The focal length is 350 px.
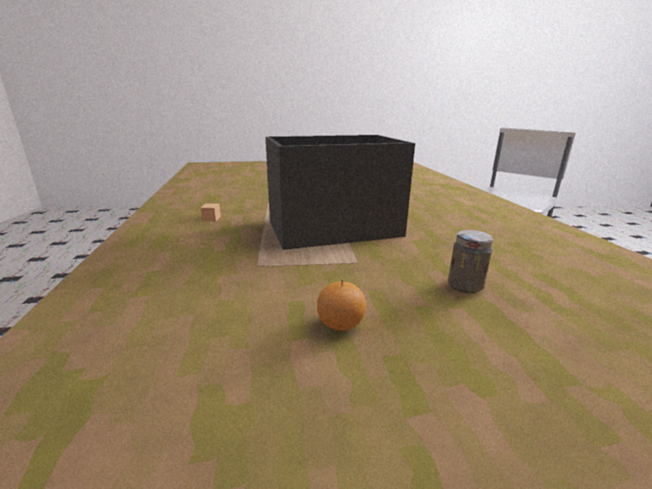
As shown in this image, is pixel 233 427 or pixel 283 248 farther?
pixel 283 248

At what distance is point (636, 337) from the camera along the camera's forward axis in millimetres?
496

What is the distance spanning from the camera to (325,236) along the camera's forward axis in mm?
781

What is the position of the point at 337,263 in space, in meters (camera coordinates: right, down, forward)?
(0.022, 0.039, 0.704)

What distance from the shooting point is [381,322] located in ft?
1.712

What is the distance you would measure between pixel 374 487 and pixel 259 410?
5.43 inches

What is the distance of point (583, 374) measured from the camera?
0.426 m

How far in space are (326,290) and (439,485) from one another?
25.5 cm

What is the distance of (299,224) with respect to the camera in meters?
0.752

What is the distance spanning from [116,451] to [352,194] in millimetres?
587

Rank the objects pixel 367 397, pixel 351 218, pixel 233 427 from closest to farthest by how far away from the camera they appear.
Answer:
pixel 233 427, pixel 367 397, pixel 351 218

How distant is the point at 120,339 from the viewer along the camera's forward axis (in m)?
0.479

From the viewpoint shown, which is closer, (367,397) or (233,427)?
(233,427)

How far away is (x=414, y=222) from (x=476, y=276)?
15.13 inches

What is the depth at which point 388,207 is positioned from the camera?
2.623 ft

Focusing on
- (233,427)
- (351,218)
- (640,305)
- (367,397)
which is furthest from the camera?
(351,218)

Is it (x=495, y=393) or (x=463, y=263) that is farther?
(x=463, y=263)

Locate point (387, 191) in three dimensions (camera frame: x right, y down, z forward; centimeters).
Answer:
(13.8, -12.0, 78.3)

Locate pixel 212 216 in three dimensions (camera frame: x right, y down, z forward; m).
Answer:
(-0.305, -0.075, 0.935)

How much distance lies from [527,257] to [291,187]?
52.2cm

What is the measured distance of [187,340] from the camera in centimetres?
47.9

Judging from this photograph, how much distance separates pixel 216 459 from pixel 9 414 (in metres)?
0.235

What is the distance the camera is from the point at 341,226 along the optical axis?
782 millimetres
